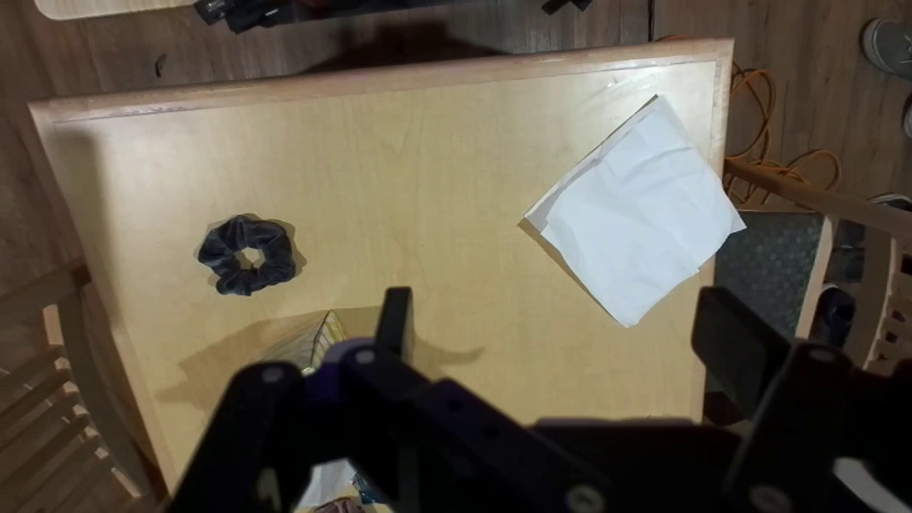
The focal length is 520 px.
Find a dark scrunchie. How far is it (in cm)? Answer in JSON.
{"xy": [222, 254], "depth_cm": 58.8}
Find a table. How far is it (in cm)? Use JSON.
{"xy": [428, 179], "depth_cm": 59.3}
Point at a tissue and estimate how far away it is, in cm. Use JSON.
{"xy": [641, 221], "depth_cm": 62.2}
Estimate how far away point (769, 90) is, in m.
1.36
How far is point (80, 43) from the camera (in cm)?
119.7
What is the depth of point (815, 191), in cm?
106.0
